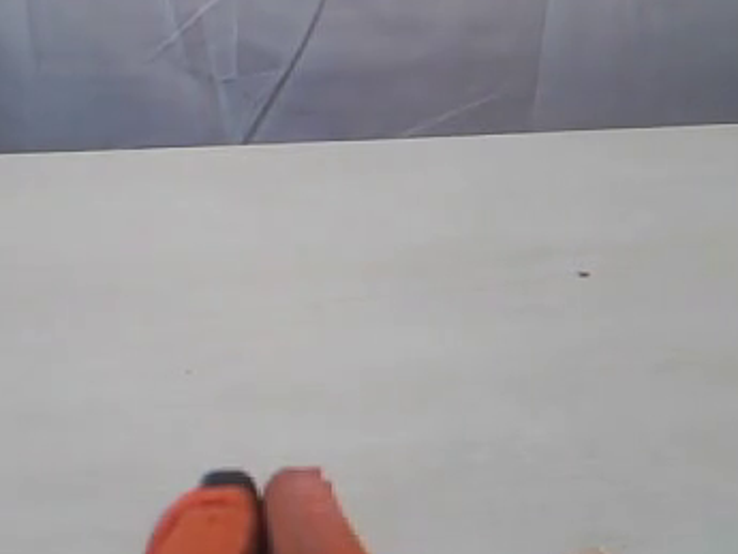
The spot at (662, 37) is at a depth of 88 cm.
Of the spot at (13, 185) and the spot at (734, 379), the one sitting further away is the spot at (13, 185).
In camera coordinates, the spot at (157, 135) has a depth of 84 cm.
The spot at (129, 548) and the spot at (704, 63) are 69 cm apart.
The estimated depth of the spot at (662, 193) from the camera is 66 cm.
